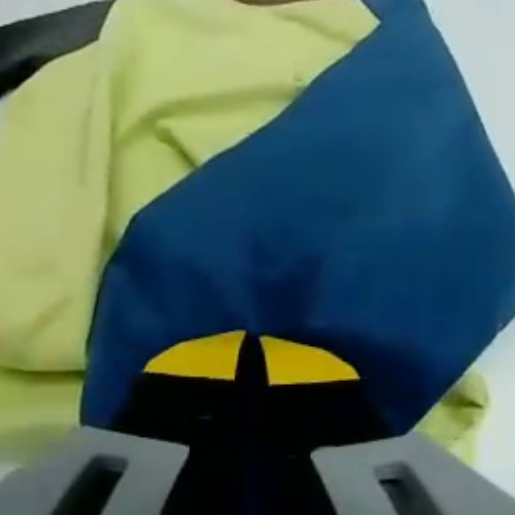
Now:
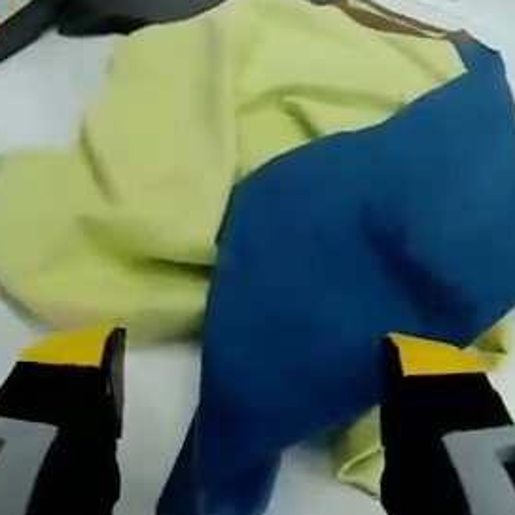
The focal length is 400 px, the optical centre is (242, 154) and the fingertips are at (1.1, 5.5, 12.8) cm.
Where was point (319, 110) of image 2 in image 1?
[198, 129]
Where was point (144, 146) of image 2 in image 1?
[17, 227]
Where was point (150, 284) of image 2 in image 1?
[40, 394]
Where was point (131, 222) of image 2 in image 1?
[1, 329]
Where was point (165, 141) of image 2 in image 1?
[37, 214]
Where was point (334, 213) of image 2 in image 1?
[221, 263]
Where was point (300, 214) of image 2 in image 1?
[174, 281]
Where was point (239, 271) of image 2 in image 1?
[114, 367]
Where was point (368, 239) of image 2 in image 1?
[264, 290]
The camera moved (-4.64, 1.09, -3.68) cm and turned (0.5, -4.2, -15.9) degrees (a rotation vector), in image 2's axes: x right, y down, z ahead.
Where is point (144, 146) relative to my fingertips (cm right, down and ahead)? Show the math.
Match in image 1: (17, 227)
Lens distortion: too large to triangulate
Depth: about 20.7 cm
Right of the camera = (x - centre x) * depth / focal length = (144 - 242) * 20.7 / 400 = -5.1 cm
Down from the camera = (y - centre y) * depth / focal length = (146 - 154) * 20.7 / 400 = -0.4 cm
From the fingertips = (right, down, depth) - fingertips = (-5.1, -0.4, 20.7) - (1.1, 5.5, 12.8) = (-6.2, -5.9, 7.9) cm
Between the fingers? no
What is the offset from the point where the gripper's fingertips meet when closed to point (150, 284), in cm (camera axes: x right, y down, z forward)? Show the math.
Match in image 1: (40, 394)
Lens distortion: too large to triangulate
Depth: about 15.6 cm
Right of the camera: about -3.8 cm
Down from the camera: about 5.4 cm
From the fingertips = (right, down, depth) - fingertips = (-3.8, 5.4, 15.6) - (1.1, 5.5, 12.8) = (-4.9, -0.1, 2.8) cm
Between the fingers? no
